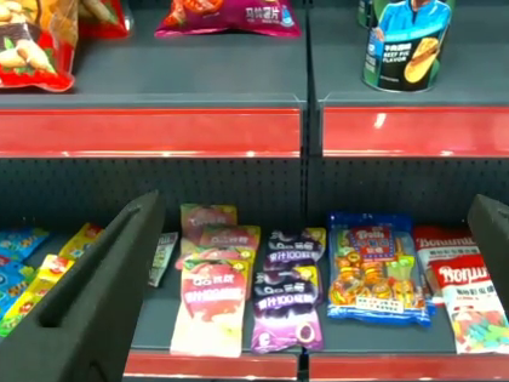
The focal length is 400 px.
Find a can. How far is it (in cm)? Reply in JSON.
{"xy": [409, 22], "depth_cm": 30.1}
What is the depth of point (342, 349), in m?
0.605
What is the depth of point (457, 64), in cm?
37.5
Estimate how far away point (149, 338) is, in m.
0.625
